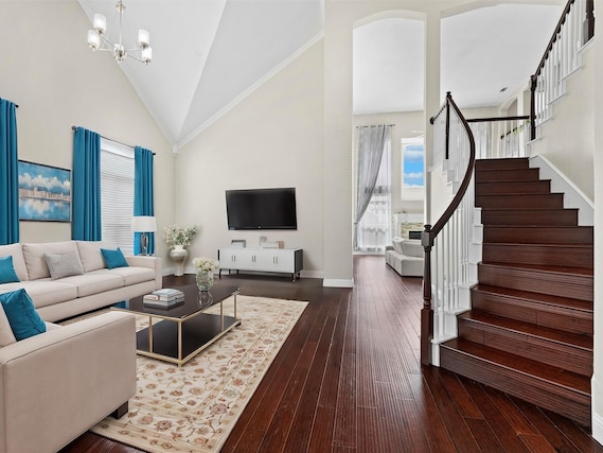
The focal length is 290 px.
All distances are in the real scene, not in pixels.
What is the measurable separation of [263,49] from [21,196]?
447 centimetres

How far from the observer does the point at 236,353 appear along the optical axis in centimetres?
241

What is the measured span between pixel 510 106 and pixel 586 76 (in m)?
6.00

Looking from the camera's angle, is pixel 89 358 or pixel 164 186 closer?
pixel 89 358

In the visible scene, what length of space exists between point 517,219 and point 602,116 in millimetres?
1891

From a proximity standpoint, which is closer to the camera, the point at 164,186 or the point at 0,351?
the point at 0,351

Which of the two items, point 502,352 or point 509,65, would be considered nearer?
point 502,352

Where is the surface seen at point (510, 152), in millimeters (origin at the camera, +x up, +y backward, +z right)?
(1451, -5614, 4079)

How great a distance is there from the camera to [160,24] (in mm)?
4490

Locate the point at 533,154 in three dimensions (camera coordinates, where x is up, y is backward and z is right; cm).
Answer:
(101, -403, 325)

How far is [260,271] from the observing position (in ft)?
19.0

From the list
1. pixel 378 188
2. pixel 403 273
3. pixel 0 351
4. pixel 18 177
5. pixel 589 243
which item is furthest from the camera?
pixel 378 188

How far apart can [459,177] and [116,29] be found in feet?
18.0

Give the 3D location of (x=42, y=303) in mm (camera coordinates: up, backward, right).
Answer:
(-784, -2867, -2624)

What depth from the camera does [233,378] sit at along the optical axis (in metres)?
2.04

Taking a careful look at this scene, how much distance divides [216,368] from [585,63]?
464 cm

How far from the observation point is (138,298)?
271 cm

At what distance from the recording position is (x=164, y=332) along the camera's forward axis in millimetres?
2705

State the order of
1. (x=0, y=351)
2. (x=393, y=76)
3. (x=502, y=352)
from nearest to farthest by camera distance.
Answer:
(x=0, y=351), (x=502, y=352), (x=393, y=76)

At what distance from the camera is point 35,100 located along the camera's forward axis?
376 cm

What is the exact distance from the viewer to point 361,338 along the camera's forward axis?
2748 mm

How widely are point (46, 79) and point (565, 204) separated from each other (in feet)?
22.0

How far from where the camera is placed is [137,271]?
416 centimetres
